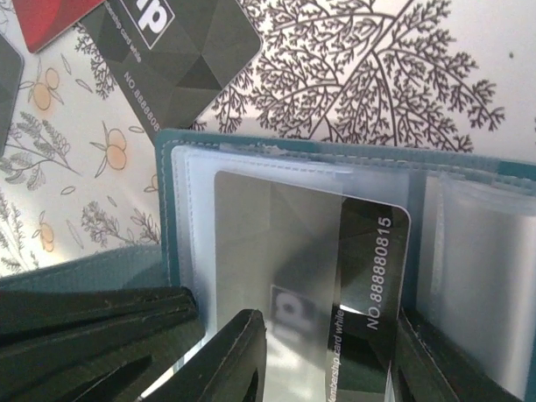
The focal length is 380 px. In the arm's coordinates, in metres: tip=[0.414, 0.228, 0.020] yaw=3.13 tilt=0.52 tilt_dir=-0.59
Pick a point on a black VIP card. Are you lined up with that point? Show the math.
Black VIP card: at (172, 31)
Where the gripper would land: (332, 328)
Offset right in the image ≈ -0.057 m
Offset up in the image ≈ 0.079 m
Image right, in the arm's axes = (cos(yaw), sin(yaw)) = (cos(3.13), sin(3.13)) = (-1.000, 0.012)
Image up, in the arm's axes = (-sin(yaw), cos(yaw)) = (-0.012, -1.000)
Move = offset right × image right + offset up × image up = -0.057 × (-1.000, 0.012) + 0.079 × (-0.012, -1.000) = (0.056, -0.080) m
New position = tip + move = (0.414, 0.228) + (0.056, -0.080) = (0.470, 0.148) m
Distance to move = √(0.056² + (-0.080)²) = 0.098 m
Lined up (within 0.02 m)? 0.098 ≥ 0.02, so no
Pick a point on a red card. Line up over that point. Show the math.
Red card: at (51, 3)
Where the gripper would land: (332, 328)
Offset right in the image ≈ -0.116 m
Offset up in the image ≈ 0.097 m
Image right, in the arm's axes = (cos(yaw), sin(yaw)) = (cos(3.13), sin(3.13)) = (-1.000, 0.012)
Image up, in the arm's axes = (-sin(yaw), cos(yaw)) = (-0.012, -1.000)
Move = offset right × image right + offset up × image up = -0.116 × (-1.000, 0.012) + 0.097 × (-0.012, -1.000) = (0.115, -0.098) m
New position = tip + move = (0.414, 0.228) + (0.115, -0.098) = (0.529, 0.130) m
Distance to move = √(0.115² + (-0.098)²) = 0.151 m
Lined up already (within 0.02 m)? 0.151 ≥ 0.02, so no
